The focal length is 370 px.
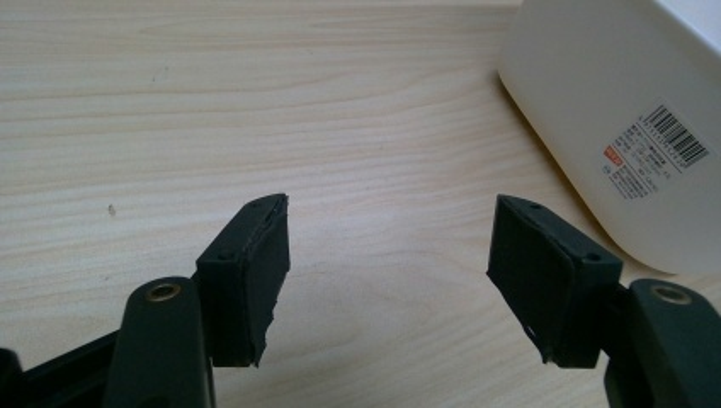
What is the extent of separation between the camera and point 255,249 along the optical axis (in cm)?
7.5

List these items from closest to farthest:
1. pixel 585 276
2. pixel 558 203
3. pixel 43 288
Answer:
pixel 585 276 → pixel 43 288 → pixel 558 203

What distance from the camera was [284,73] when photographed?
8.20 inches

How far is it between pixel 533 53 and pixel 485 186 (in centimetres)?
7.8

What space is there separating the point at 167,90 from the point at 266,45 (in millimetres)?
65

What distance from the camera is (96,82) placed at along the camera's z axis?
181 mm

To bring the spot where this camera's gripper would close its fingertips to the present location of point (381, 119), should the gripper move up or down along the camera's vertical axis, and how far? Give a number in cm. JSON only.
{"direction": "up", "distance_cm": 5.4}

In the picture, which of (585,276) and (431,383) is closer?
(585,276)

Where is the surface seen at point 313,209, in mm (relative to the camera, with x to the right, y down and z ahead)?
(-21, 2, 164)

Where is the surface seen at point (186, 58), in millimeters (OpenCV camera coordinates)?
(-95, -80, 201)

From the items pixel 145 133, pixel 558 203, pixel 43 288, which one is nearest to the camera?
pixel 43 288

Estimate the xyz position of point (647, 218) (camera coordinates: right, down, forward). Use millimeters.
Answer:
(121, 6, 155)

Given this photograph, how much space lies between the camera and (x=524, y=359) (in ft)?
0.474

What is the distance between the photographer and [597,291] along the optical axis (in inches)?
2.77

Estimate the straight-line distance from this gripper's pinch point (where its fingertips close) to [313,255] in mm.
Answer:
50

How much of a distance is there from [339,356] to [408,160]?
0.101 metres

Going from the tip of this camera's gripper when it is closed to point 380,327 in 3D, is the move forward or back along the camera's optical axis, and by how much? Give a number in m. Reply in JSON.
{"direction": "forward", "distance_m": 0.028}

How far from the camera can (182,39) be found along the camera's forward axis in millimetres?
208

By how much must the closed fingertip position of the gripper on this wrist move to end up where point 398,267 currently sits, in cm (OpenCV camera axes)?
(0.7, 1.9, 4.3)

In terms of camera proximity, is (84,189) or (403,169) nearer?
(84,189)

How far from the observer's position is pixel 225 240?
0.247 ft

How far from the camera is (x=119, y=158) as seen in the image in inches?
6.31

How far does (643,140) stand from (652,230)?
1.52 inches

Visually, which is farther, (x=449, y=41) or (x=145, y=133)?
(x=449, y=41)

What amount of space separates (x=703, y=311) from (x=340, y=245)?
116mm

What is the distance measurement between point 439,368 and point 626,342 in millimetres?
83

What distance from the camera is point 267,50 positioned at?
216mm
